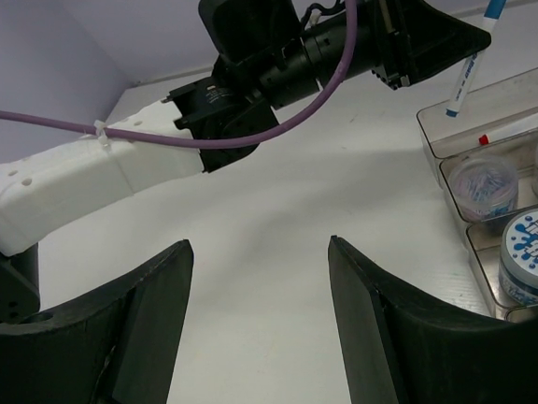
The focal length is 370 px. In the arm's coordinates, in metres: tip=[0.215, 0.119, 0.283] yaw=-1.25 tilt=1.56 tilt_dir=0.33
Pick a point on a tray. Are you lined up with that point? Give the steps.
Tray: pixel (450, 139)
Spot straight below the gripper: (395, 385)
Offset right in the image ~ 0.124 m
Offset up in the image ~ 0.259 m
Image right, in the arm's axes = (cos(yaw), sin(yaw)) = (cos(-1.25), sin(-1.25)) = (0.315, -0.949)
Image up, in the arm's axes = (-sin(yaw), cos(yaw)) = (0.949, 0.315)
Move = offset right * image right + offset up * image up = 0.124 * (0.315, -0.949) + 0.259 * (0.949, 0.315) = (0.285, -0.036) m
Goal = tip + move = (0.215, 0.119) + (0.285, -0.036) = (0.500, 0.083) m
Length of the move = sqrt(0.285**2 + (-0.036)**2) = 0.287 m
Lined up (within 0.02 m)? 0.287 >= 0.02, so no
